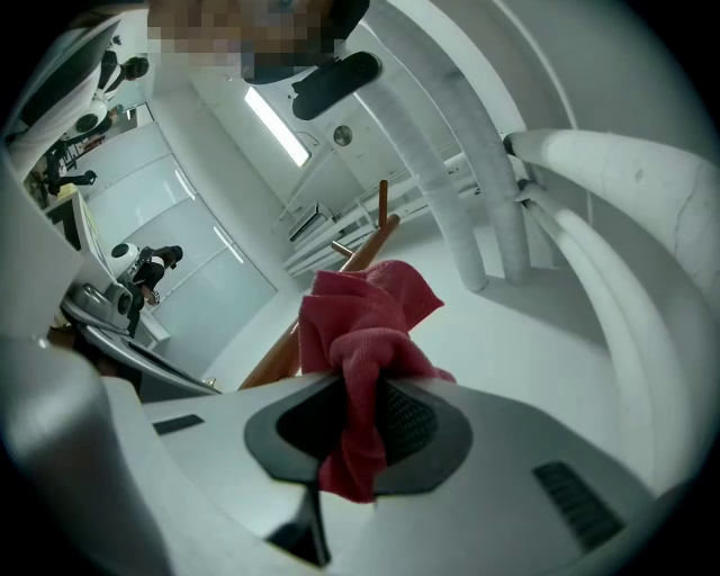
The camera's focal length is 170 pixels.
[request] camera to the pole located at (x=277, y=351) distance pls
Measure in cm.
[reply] 14.5 cm.
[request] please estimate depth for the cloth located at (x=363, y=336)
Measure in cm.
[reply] 9.6 cm.
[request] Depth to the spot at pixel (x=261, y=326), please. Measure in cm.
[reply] 210.4 cm.
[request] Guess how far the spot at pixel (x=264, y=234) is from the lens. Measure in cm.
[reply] 244.0 cm.
